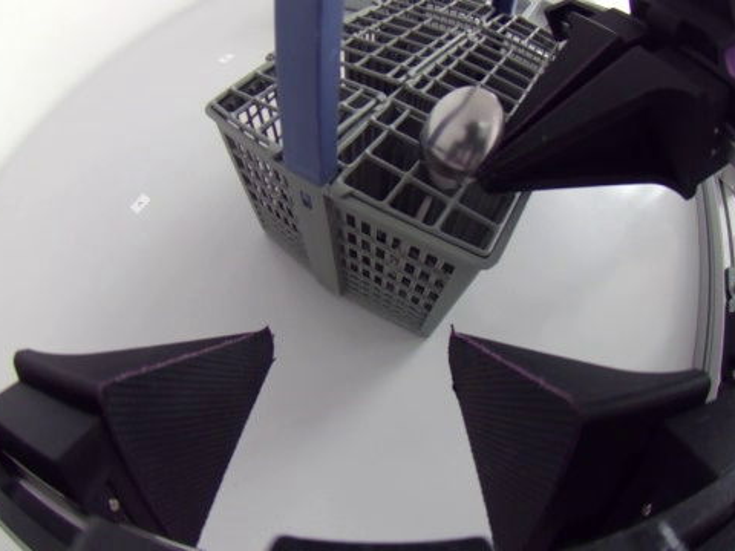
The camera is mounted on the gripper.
Question: Guess how far the spoon at (463, 130) is from the lens. Measure in meters. Round it.
Answer: 0.10 m

Question: Could you check if the spot at (478, 100) is closer to the camera than 0.04 m? Answer yes or no.
Answer: no

Question: Can you tell how far the spot at (274, 525) is from the camera, in meters? Round it.
Answer: 0.17 m

